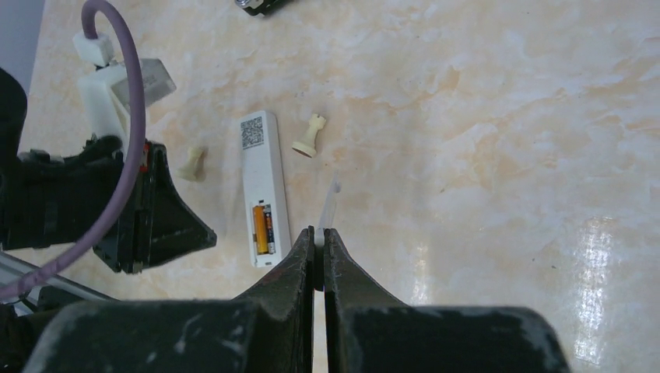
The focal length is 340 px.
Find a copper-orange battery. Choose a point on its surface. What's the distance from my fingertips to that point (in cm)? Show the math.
Where the fingertips would meet: at (321, 235), depth ~ 14.9 cm
Copper-orange battery: at (258, 211), depth ~ 31.8 cm
Forward = object depth - fingertip depth = 31.8 - 14.9 = 16.9 cm
Right of the fingertips ~ -6.4 cm
Down from the fingertips ~ 0.1 cm
Total distance = sqrt(forward**2 + right**2 + down**2) = sqrt(16.9**2 + (-6.4)**2 + 0.1**2) = 18.1 cm
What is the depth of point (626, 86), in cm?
22.5
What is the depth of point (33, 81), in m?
0.560
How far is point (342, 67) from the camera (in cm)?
31.7
